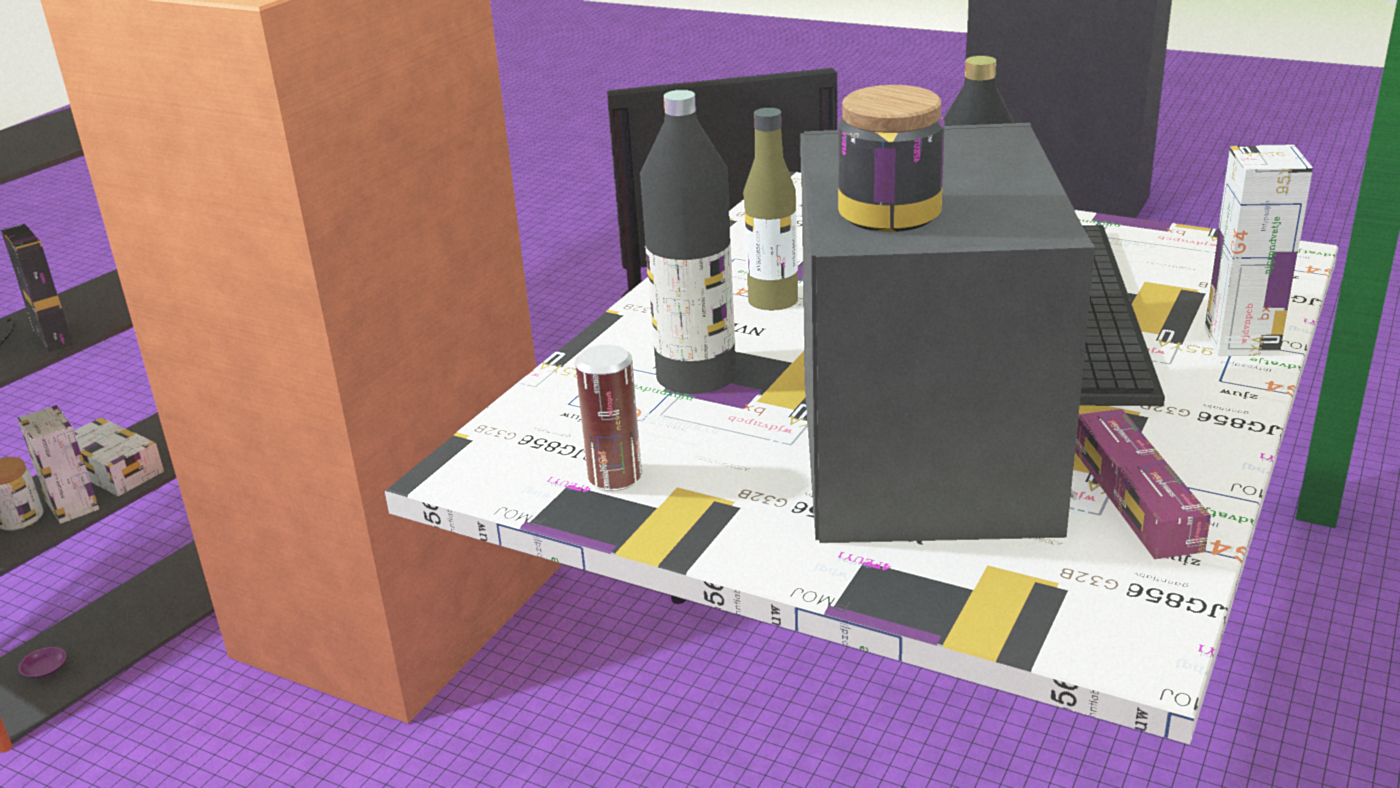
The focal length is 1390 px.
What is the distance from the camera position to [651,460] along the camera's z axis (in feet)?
4.47

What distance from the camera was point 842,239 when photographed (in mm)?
1121

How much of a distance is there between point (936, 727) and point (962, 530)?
3.708 feet

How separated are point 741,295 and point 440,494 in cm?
50.2

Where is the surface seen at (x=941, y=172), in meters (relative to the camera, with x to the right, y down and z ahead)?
(0.195, -0.179, 1.124)

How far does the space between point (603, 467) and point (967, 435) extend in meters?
0.34

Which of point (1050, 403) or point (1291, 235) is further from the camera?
point (1291, 235)

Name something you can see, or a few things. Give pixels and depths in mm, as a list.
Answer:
- bottle (688, 254): 1393 mm
- box (1257, 249): 1421 mm

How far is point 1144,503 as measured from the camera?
3.906 feet

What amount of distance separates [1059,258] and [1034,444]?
17.1cm

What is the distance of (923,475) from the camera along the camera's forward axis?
46.92 inches

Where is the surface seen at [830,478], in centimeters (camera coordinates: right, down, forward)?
(11.2, 7.3, 119.6)

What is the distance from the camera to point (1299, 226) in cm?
140.4

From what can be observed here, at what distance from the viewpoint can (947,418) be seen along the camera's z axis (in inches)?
45.78

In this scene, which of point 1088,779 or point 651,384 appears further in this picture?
point 1088,779

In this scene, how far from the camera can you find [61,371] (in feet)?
11.50

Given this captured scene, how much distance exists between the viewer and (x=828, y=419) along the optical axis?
1.17 metres

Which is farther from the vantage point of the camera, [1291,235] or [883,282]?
[1291,235]
